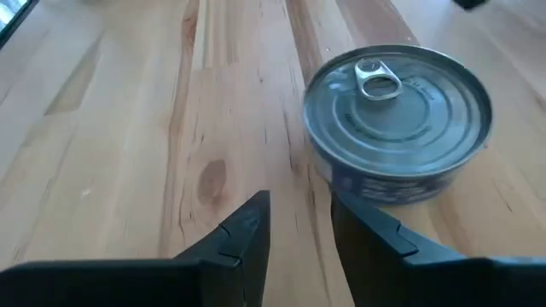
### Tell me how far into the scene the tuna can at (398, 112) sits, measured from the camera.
About 131 millimeters.

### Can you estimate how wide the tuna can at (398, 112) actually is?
Probably around 81 millimeters.

